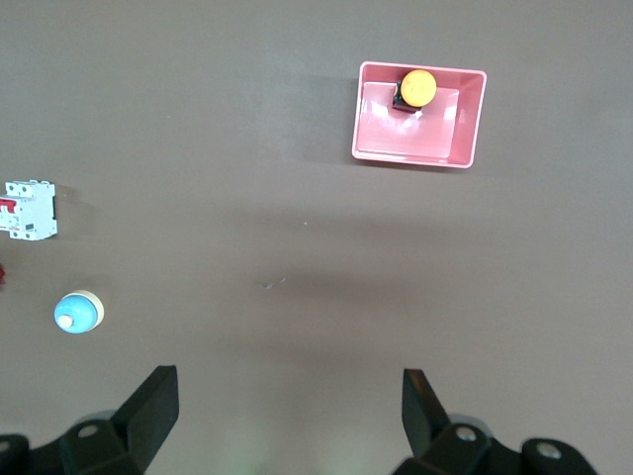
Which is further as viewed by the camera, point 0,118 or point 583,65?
point 0,118

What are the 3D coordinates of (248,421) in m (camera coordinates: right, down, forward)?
(-0.117, 0.303, 0.633)

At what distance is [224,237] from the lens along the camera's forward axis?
1.845 feet

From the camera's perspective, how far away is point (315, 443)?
638mm

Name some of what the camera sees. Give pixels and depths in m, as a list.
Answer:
- yellow button [417,87]: 0.431 m
- pink box [410,156]: 0.523 m

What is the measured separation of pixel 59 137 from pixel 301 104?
0.347 m

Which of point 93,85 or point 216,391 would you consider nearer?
point 93,85

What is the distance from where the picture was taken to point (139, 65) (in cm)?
51.2

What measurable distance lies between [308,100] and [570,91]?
0.345 meters

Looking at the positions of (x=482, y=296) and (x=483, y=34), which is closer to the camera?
(x=483, y=34)

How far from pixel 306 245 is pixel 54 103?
0.403 m

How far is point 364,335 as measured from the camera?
0.589 metres

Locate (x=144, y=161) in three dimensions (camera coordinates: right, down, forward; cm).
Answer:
(-24.7, -11.0, 54.1)

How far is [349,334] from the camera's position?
0.589m

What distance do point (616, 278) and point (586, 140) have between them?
209mm

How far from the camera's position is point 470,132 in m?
0.462

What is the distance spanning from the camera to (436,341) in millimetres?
586

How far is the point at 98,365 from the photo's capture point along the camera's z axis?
2.039 ft
